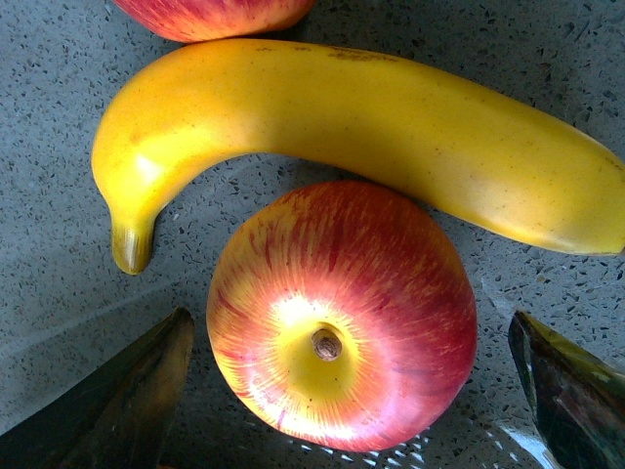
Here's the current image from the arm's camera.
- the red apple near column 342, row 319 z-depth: 8.9 cm
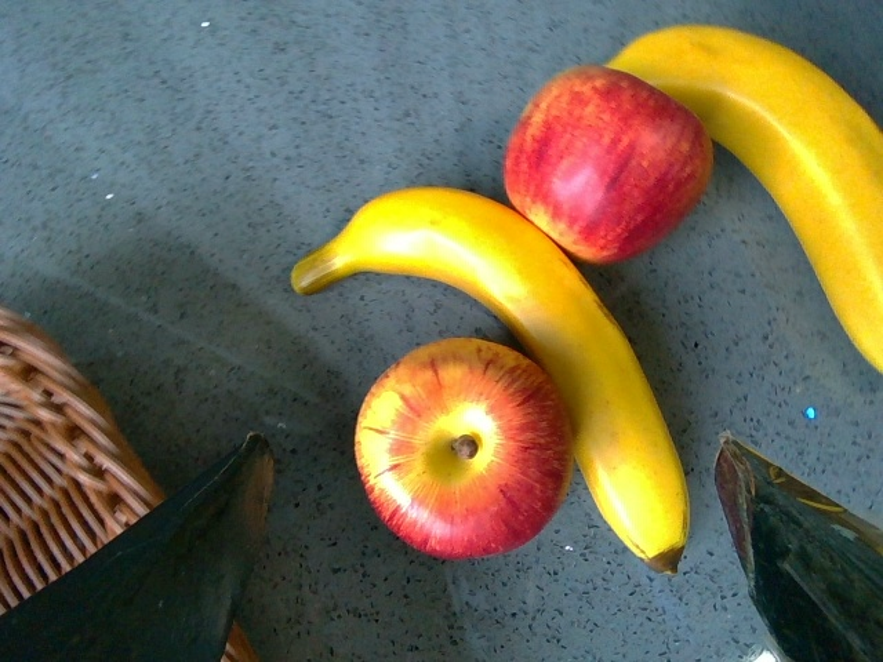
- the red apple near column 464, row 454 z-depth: 17.2 cm
